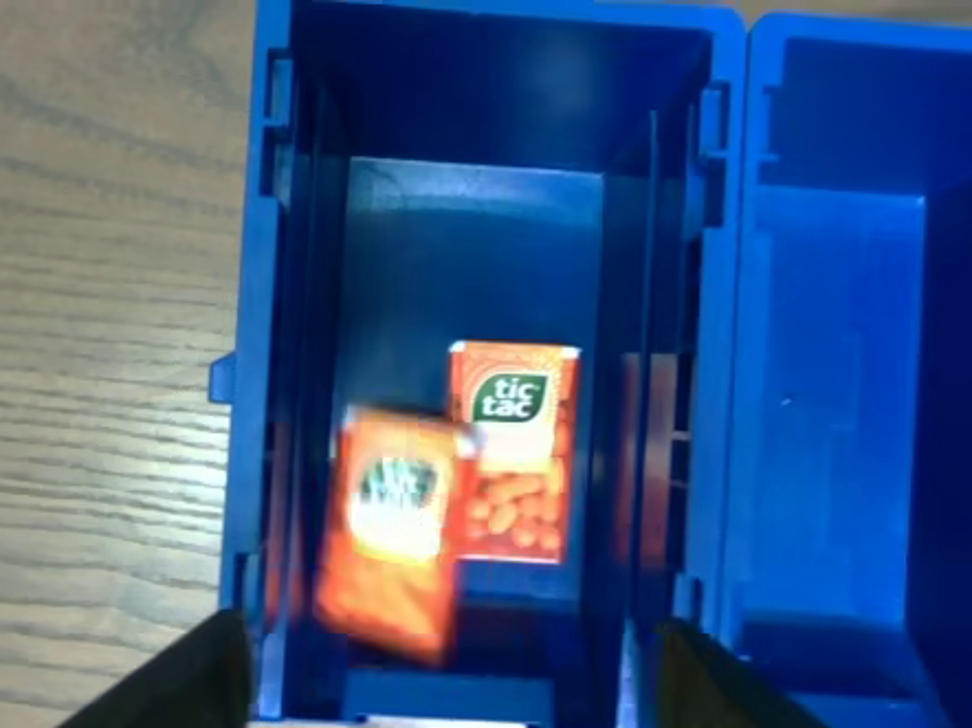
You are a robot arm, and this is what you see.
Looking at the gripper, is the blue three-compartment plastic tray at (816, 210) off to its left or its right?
right

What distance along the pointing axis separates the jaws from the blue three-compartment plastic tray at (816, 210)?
161 millimetres

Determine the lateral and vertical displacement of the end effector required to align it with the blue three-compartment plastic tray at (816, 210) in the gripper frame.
right 108 millimetres, up 28 millimetres

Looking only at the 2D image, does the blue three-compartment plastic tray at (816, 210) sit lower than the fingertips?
no

